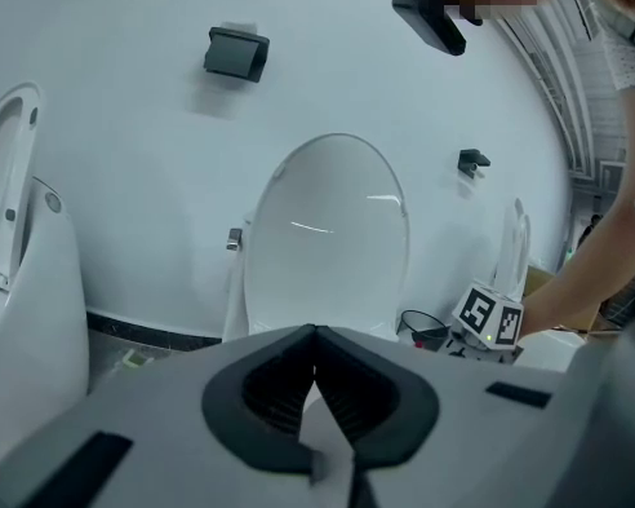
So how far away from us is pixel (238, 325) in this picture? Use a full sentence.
The range from the camera to pixel (238, 325) is 0.333m.

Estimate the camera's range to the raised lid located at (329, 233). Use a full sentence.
Seen from the camera, the raised lid located at (329, 233) lies at a depth of 0.371m.

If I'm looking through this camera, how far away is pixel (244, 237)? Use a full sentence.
Seen from the camera, pixel (244, 237) lies at a depth of 0.339m.

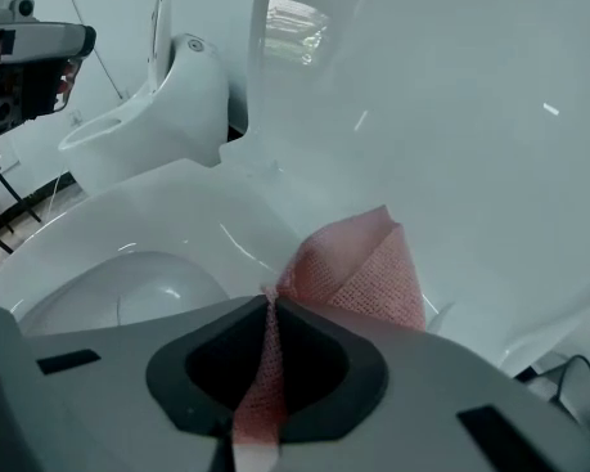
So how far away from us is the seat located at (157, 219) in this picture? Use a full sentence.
The range from the camera to the seat located at (157, 219) is 0.167m.

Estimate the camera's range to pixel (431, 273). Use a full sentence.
Seen from the camera, pixel (431, 273) lies at a depth of 0.127m.

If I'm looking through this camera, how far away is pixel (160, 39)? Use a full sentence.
Seen from the camera, pixel (160, 39) lies at a depth of 0.280m.

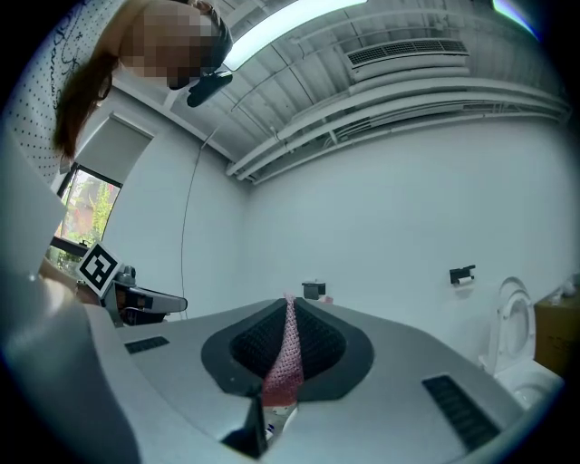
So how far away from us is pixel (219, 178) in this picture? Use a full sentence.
The range from the camera to pixel (219, 178) is 1.700m.

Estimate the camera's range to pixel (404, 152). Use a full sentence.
Seen from the camera, pixel (404, 152) lies at a depth of 0.994m.

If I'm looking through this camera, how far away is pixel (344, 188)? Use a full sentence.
Seen from the camera, pixel (344, 188) lies at a depth of 1.254m.

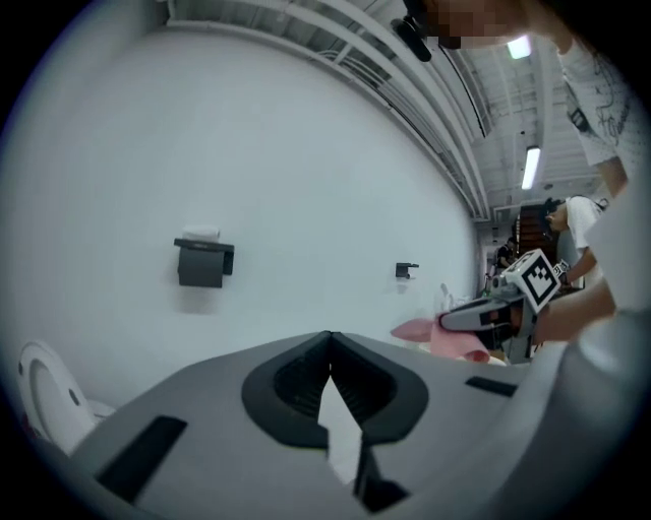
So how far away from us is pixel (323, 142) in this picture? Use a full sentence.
The range from the camera to pixel (323, 142) is 0.709m.

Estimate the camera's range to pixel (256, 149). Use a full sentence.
Seen from the camera, pixel (256, 149) lies at a depth of 0.527m.

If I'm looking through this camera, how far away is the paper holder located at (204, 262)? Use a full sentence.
Seen from the camera, the paper holder located at (204, 262) lies at a depth of 0.371m.

